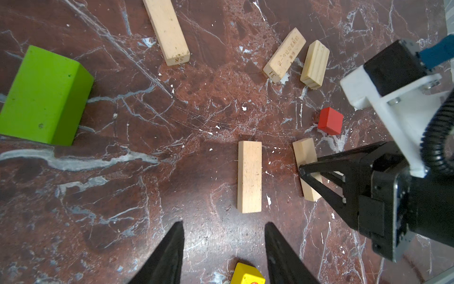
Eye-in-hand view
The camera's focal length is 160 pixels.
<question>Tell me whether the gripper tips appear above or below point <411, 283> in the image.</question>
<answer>above</answer>
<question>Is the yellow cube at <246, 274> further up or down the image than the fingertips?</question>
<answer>down</answer>
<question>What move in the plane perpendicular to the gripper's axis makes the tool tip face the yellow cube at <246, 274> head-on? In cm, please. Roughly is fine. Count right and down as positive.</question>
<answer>[2, 10]</answer>
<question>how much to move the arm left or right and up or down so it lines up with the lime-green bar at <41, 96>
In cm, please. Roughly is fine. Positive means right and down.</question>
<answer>[-13, -6]</answer>
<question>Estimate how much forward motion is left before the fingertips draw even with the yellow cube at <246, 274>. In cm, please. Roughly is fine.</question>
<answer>3</answer>
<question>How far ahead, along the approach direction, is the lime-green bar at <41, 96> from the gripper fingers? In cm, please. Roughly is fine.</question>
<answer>6</answer>
